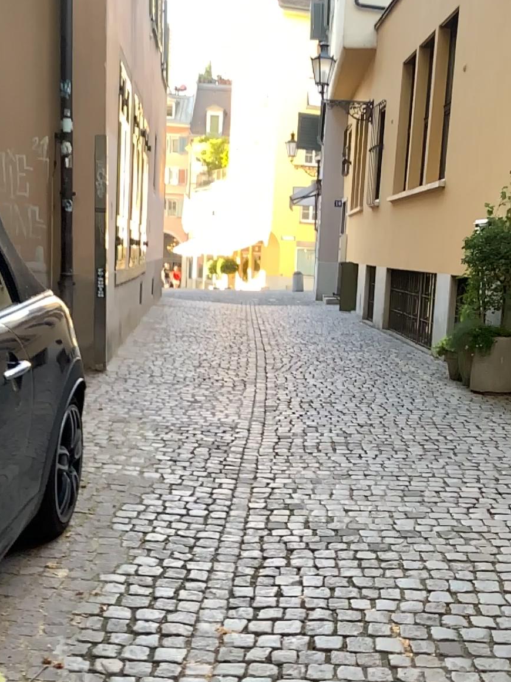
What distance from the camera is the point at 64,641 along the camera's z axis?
295cm

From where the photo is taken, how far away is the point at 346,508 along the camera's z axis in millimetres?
4497

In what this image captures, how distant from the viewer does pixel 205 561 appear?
3755 mm

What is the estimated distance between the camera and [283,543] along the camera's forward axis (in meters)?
3.99

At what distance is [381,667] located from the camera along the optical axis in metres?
2.82

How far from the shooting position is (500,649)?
293 cm

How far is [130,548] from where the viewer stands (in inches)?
153

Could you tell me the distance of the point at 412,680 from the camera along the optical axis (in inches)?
107
